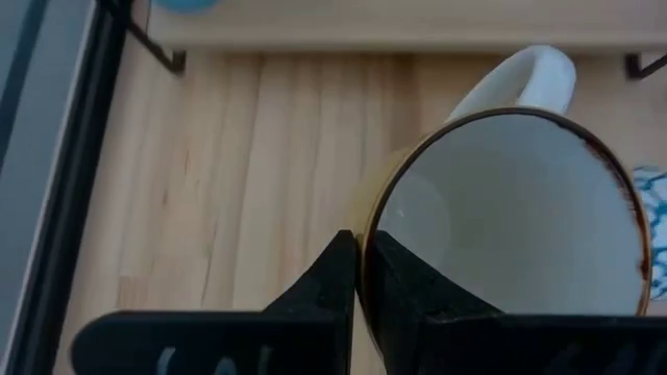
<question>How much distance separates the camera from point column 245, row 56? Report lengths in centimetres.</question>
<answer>Roughly 30.4 cm</answer>
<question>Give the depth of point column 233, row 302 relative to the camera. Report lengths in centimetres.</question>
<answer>Roughly 26.1 cm</answer>
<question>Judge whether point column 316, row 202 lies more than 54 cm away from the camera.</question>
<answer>No</answer>
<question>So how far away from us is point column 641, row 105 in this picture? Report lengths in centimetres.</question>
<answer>Roughly 28.0 cm</answer>
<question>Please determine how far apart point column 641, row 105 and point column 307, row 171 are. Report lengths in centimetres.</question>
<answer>Roughly 28.5 cm</answer>
